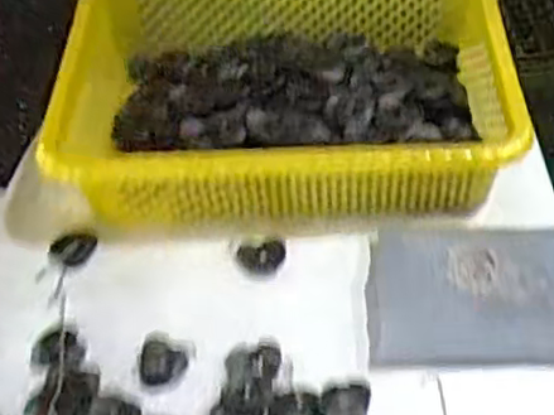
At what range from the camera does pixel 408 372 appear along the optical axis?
1.906 feet

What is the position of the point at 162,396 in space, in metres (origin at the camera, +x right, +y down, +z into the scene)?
(-0.075, 0.124, 0.577)

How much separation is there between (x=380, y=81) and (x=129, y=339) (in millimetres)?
312

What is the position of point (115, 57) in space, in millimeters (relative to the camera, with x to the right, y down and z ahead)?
(-136, -127, 741)

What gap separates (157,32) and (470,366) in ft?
1.290

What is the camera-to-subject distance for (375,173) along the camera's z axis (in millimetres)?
603

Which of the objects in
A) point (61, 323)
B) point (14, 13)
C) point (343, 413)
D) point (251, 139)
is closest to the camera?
point (343, 413)

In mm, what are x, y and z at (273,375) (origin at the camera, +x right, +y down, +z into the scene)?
(-2, 112, 581)

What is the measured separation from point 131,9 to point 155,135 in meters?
0.115

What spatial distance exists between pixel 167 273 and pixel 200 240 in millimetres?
34

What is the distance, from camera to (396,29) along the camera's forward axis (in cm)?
79.1

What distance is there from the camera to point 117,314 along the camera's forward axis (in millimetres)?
624

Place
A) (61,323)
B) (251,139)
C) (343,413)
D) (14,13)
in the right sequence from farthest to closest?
(14,13) → (251,139) → (61,323) → (343,413)

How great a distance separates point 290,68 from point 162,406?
0.313 metres

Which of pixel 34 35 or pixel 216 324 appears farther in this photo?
pixel 34 35

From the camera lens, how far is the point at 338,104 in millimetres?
718

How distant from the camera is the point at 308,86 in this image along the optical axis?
28.82 inches

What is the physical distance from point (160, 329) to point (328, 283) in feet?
0.421

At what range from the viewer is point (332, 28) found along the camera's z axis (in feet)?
2.591

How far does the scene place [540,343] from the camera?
58.8cm

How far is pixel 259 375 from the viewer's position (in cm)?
58.2

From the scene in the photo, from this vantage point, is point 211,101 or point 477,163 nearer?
point 477,163
